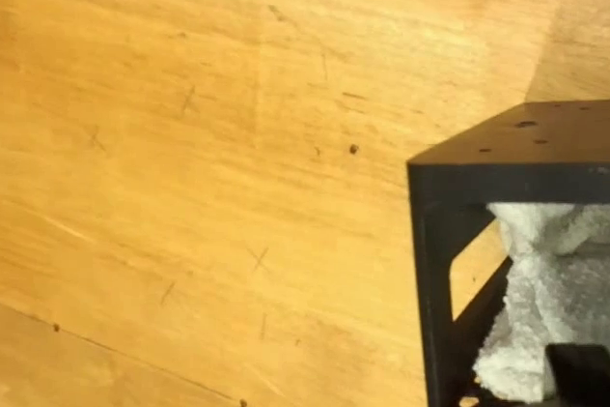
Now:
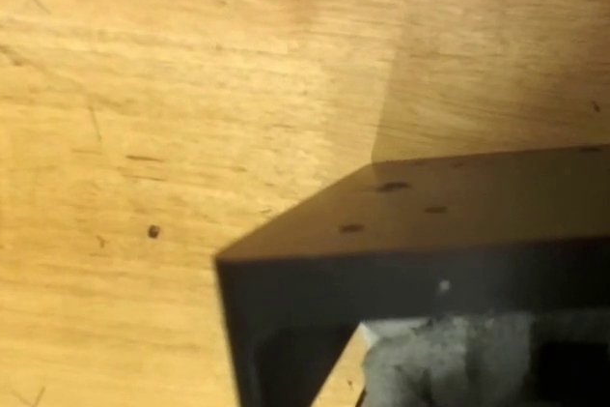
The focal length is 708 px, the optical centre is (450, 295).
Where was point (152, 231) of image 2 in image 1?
[353, 148]
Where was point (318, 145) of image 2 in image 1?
[476, 100]
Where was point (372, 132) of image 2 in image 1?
[516, 95]
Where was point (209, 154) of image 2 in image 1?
[399, 98]
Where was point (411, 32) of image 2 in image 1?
[556, 23]
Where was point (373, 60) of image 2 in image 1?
[525, 41]
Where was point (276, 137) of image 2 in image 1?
[447, 91]
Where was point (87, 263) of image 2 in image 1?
[307, 165]
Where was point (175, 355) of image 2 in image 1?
[356, 239]
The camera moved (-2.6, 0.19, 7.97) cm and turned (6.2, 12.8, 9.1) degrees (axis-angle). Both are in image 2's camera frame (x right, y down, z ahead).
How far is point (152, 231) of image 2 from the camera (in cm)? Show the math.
Match in image 1: (353, 148)
Lens distortion: small
Corrected for the turn = (353, 148) rotated by (-6.2, -12.8, -9.1) degrees = (170, 251)
Parallax in y = 251 - 231 = 20 px
Pixels from centre = 251 - 295 = -44 px
Depth = (focal length * move down - pixels from centre * move ahead) / parallax = (708 * 0.19 - (-44) * 7.97) / 20 = (134.52 - (-350.68)) / 20 = 485.2 / 20 = 24.3 cm
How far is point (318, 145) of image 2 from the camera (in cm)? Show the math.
Match in image 1: (476, 100)
Lens distortion: small
Corrected for the turn = (476, 100) rotated by (-6.2, -12.8, -9.1) degrees = (293, 188)
Parallax in y = 188 - 145 = 43 px
Pixels from centre = 188 - 295 = -107 px
Depth = (focal length * move down - pixels from centre * move ahead) / parallax = (708 * 0.19 - (-107) * 7.97) / 43 = (134.52 - (-852.79)) / 43 = 987.31 / 43 = 23.0 cm
